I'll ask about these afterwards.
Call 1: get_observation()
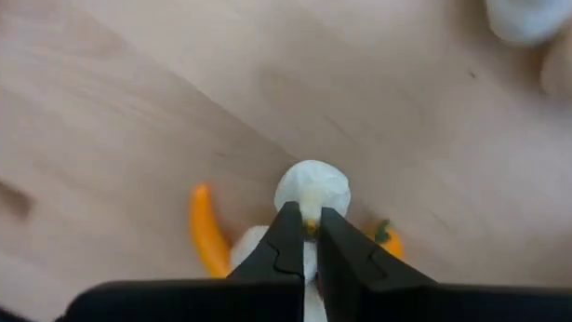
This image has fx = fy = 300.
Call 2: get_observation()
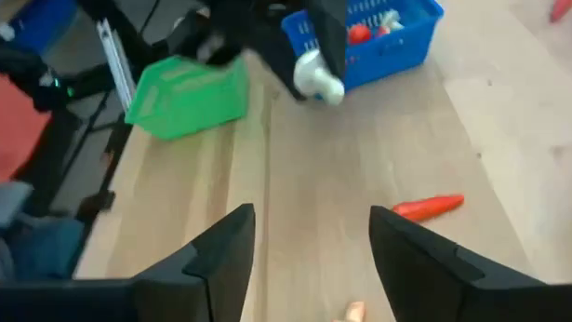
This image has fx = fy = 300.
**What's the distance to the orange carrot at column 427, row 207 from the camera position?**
Approximately 0.228 m

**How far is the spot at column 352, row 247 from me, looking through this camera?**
Approximately 0.239 m

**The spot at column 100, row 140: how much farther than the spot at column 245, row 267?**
Approximately 2.015 m

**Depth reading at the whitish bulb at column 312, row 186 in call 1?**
Approximately 0.112 m

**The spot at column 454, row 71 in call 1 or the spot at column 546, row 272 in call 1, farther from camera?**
The spot at column 546, row 272 in call 1

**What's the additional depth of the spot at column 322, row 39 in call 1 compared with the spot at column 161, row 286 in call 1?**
Approximately 0.070 m

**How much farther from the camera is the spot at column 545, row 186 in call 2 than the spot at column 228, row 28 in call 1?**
0.109 m

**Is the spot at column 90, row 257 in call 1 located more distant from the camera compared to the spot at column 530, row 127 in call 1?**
Yes

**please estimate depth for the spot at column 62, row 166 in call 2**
Approximately 2.074 m

